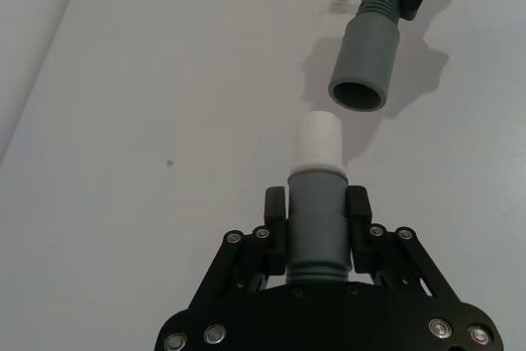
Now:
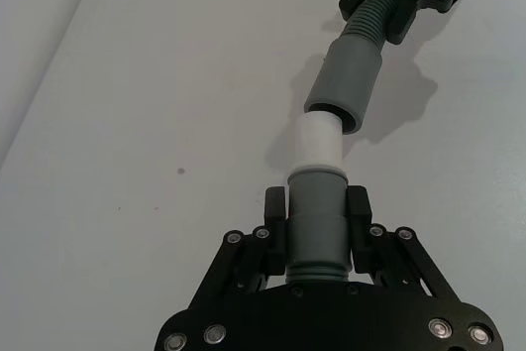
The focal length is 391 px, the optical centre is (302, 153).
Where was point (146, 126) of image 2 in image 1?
[136, 121]
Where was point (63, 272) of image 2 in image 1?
[63, 261]
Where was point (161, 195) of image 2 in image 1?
[152, 187]
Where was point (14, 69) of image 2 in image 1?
[10, 69]
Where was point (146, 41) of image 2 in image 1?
[134, 36]
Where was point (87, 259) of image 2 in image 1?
[84, 249]
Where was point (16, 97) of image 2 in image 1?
[13, 96]
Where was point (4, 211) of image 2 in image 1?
[6, 206]
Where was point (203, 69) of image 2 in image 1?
[190, 63]
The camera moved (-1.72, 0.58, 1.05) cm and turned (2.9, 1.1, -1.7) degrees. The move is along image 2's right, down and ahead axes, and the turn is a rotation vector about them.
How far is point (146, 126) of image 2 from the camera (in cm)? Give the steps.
Match in image 1: (136, 121)
Lens distortion: small
With the camera's turn undone = (136, 121) rotated by (-2.9, -1.1, 1.7) degrees = (128, 136)
Disparity in x = 128 - 146 = -18 px
Pixels from centre = 128 - 302 = -174 px
Depth = (focal length · move right - pixels from centre · move ahead) / disparity = (391 · (-1.72) - (-174) · 1.05) / (-18) = (-672.52 - (-182.7)) / (-18) = -489.82 / (-18) = 27.2 cm
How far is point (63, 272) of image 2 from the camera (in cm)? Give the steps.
Match in image 1: (63, 261)
Lens distortion: small
With the camera's turn undone = (63, 261) rotated by (-2.9, -1.1, 1.7) degrees = (45, 277)
Disparity in x = 45 - 63 = -18 px
Pixels from centre = 45 - 302 = -257 px
Depth = (focal length · move right - pixels from centre · move ahead) / disparity = (391 · (-1.72) - (-257) · 1.05) / (-18) = (-672.52 - (-269.85)) / (-18) = -402.67 / (-18) = 22.4 cm
